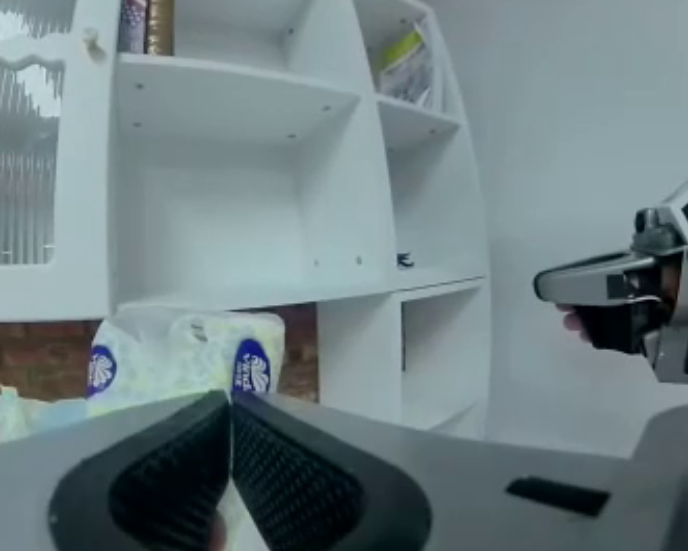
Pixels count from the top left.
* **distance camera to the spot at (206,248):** 55.7 centimetres
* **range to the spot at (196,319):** 11.6 centimetres
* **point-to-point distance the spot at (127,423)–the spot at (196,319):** 5.1 centimetres
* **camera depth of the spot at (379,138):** 50.9 centimetres
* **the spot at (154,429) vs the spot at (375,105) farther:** The spot at (375,105)
